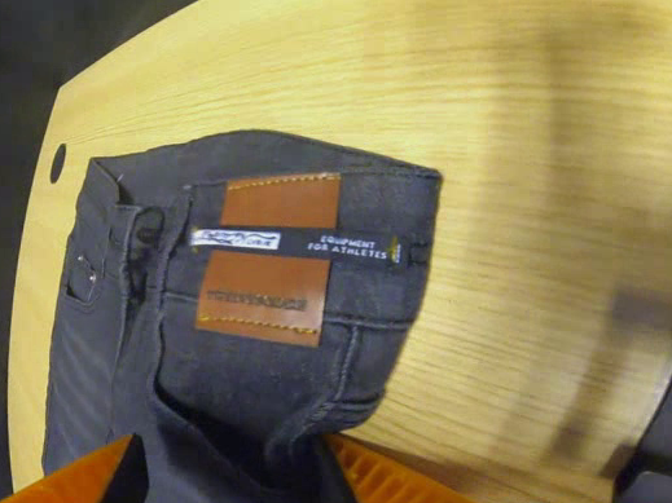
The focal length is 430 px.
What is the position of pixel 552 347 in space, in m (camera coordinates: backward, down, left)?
(-0.099, 0.027, -0.061)

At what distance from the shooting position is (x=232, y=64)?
0.194 meters

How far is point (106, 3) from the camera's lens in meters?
0.457

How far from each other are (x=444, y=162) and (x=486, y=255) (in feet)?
0.113

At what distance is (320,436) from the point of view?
13.0 centimetres

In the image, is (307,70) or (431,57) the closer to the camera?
(431,57)

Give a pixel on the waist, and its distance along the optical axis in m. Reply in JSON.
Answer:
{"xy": [285, 220], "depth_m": 0.147}

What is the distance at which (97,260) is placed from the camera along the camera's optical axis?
0.255 m

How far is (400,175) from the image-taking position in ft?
0.422

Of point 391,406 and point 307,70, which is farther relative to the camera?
point 307,70

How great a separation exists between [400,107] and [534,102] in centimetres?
4.7

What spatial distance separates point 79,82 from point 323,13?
39.5 centimetres

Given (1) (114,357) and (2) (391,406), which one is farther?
(1) (114,357)

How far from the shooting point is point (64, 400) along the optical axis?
0.278m

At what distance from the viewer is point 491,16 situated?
115 millimetres

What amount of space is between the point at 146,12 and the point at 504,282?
674 millimetres

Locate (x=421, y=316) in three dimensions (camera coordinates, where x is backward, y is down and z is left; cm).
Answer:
(-12.4, 2.2, -2.7)

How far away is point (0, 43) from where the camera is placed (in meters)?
0.383
